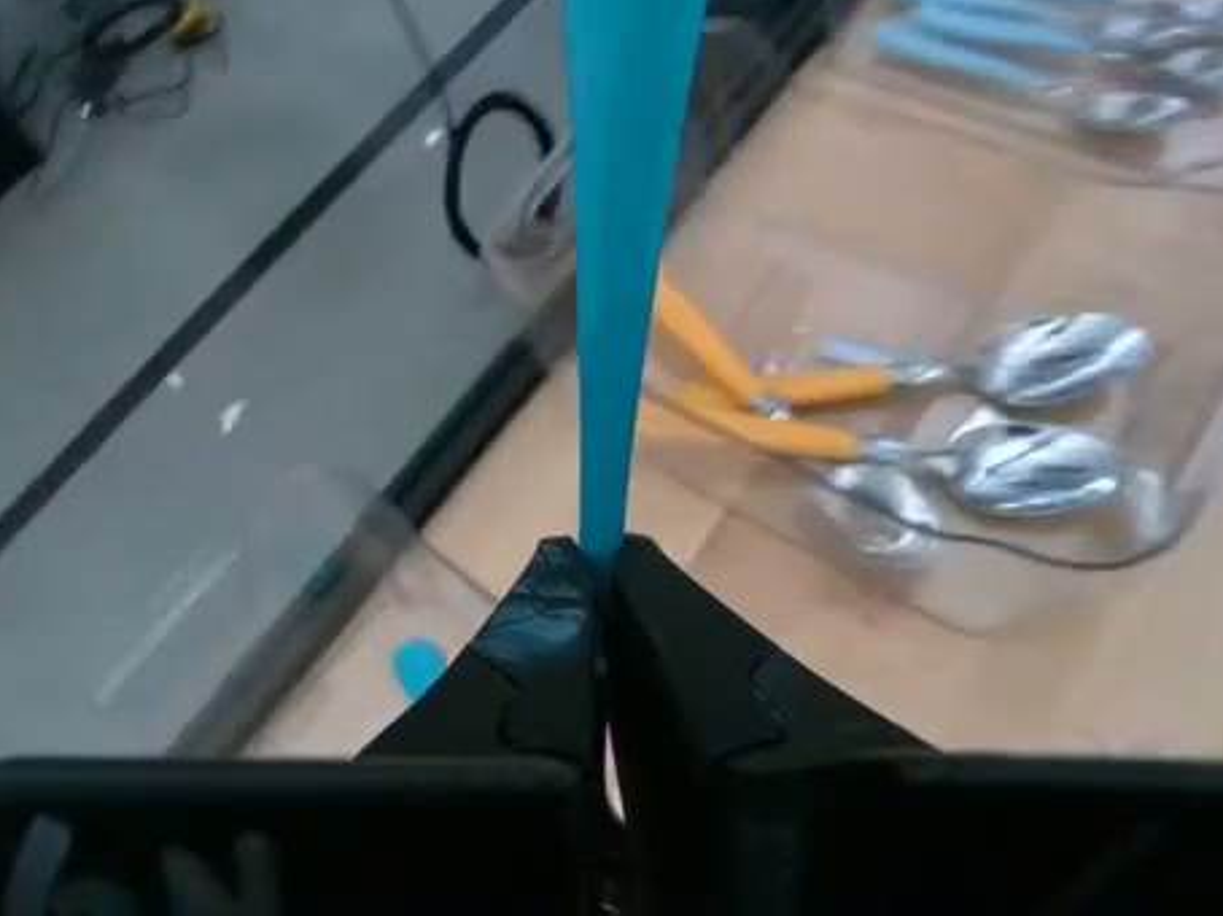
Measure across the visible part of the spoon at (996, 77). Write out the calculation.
Actual span ≈ 15.1 cm
Edges: (875, 46), (1175, 123)
Apparent span = √((1175 - 875)² + (123 - 46)²) = 310 px
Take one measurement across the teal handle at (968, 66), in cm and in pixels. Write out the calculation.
Actual span ≈ 9.0 cm
Edges: (877, 36), (1038, 89)
Apparent span = √((1038 - 877)² + (89 - 36)²) = 169 px
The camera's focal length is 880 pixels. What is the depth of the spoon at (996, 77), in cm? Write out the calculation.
Distance from the camera = focal length · actual span / apparent span = 880 · 15.1 / 310 = 42.9 cm
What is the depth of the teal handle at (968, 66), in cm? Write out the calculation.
Distance from the camera = focal length · actual span / apparent span = 880 · 9.0 / 169 = 46.9 cm
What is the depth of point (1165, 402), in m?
0.356
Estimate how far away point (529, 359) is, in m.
0.431
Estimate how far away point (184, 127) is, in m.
2.121
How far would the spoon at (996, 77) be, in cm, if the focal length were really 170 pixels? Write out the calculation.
Distance from the camera = focal length · actual span / apparent span = 170 · 15.1 / 310 = 8.3 cm
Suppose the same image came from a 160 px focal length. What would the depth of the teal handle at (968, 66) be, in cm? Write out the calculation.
Distance from the camera = focal length · actual span / apparent span = 160 · 9.0 / 169 = 8.5 cm
